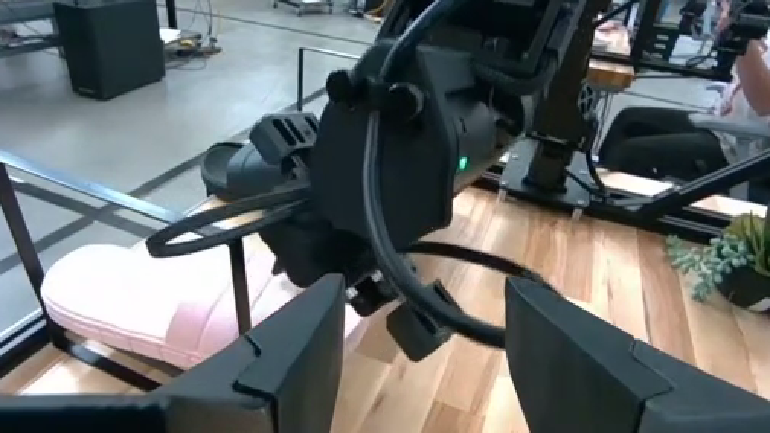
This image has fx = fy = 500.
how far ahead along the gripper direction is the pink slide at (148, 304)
0.234 m
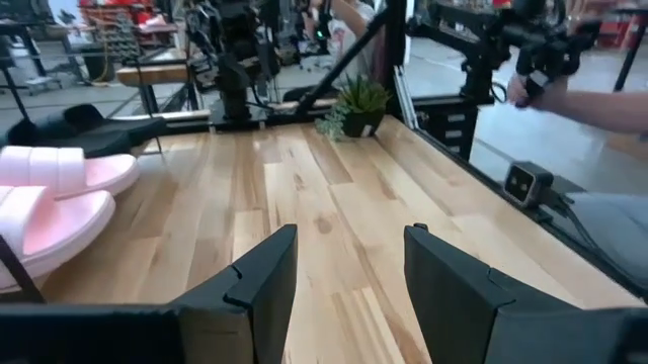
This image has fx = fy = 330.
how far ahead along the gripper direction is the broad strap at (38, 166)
0.234 m
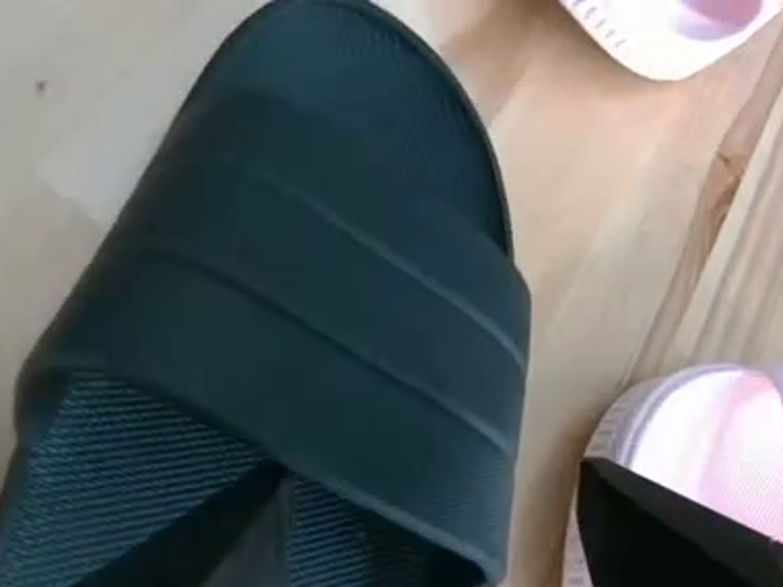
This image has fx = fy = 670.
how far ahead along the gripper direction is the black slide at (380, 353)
0.018 m
